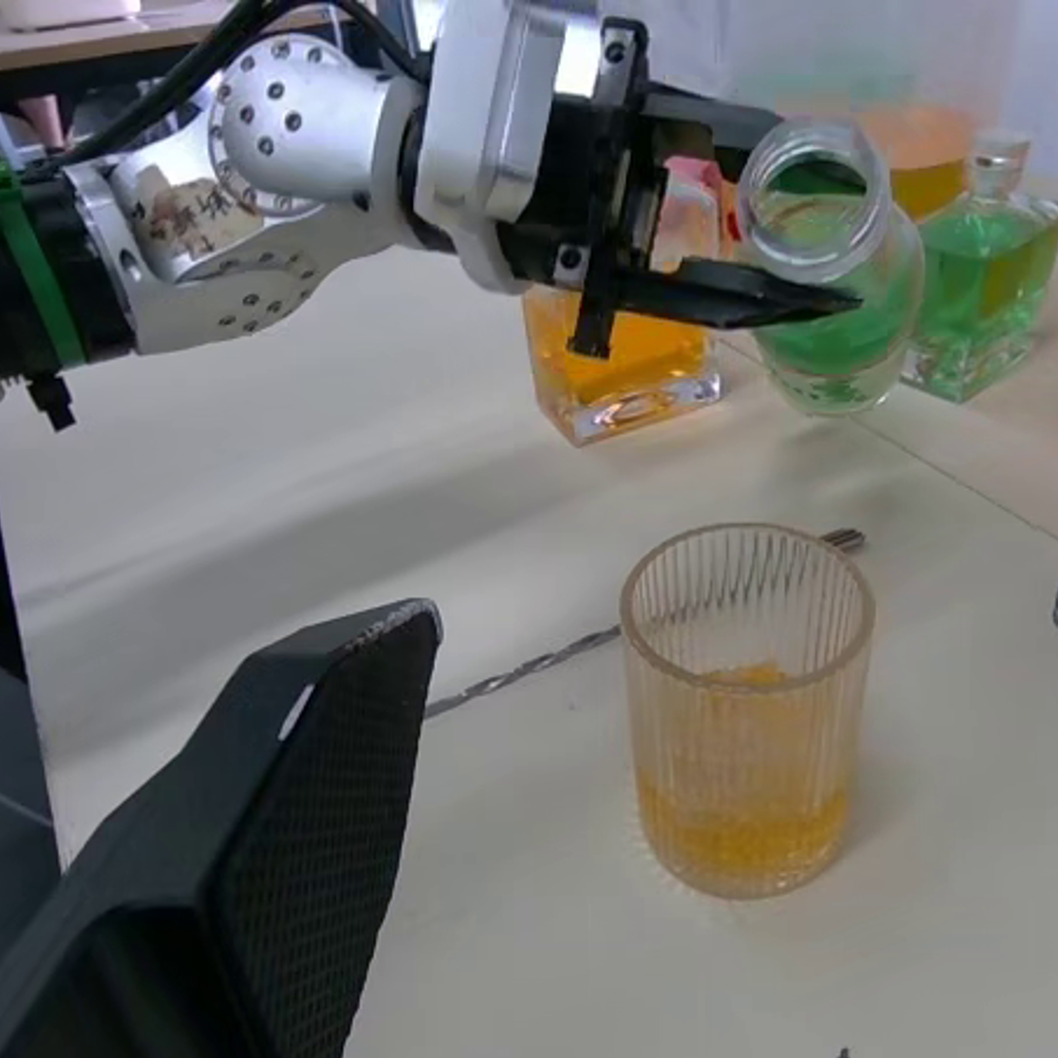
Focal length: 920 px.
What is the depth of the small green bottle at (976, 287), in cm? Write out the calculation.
Physical span ≈ 13.5 cm
Edge pixels: (949, 399), (1015, 134)
Span in pixels = √((1015 - 949)² + (399 - 134)²) = 273 px
Distance from the camera = focal length × physical span / span in pixels = 920 × 13.5 / 273 = 45.5 cm
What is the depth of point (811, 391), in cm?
37.5
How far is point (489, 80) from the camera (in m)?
0.253
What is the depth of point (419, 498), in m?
0.442
